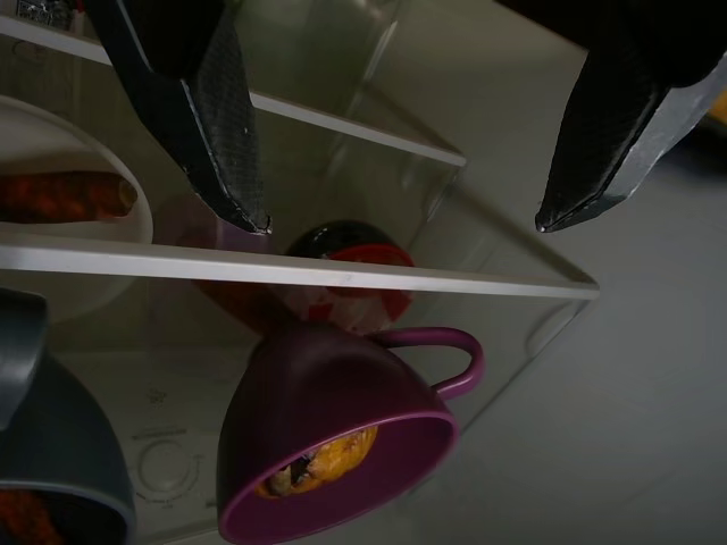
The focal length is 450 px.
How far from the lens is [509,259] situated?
35.5cm

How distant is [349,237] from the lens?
0.34m

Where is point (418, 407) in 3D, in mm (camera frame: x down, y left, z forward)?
(49, -21, 170)

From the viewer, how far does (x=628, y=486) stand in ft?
0.91

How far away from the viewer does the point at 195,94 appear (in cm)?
6.6

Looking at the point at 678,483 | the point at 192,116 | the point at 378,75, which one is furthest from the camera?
the point at 378,75

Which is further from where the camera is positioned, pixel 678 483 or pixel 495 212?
pixel 495 212

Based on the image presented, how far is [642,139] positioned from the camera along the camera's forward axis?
0.230ft

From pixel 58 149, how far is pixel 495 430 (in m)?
0.34

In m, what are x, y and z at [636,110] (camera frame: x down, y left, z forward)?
(-0.026, -0.042, 0.069)

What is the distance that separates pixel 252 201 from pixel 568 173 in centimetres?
6.7

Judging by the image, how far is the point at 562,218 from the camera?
0.316ft

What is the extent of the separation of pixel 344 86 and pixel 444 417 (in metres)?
0.48

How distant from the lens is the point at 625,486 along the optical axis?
0.911 feet

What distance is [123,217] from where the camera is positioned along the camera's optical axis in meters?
0.22

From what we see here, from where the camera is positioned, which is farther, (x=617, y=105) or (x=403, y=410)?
(x=403, y=410)

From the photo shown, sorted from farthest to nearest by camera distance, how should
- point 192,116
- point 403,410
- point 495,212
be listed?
point 495,212 > point 403,410 > point 192,116

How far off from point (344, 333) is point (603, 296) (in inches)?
7.44

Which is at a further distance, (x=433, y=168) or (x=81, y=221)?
(x=433, y=168)

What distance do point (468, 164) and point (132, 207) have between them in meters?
0.28

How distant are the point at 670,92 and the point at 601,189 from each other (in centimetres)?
2.1

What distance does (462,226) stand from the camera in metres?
0.40

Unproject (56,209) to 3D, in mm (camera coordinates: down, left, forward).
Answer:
(-33, 147, 213)
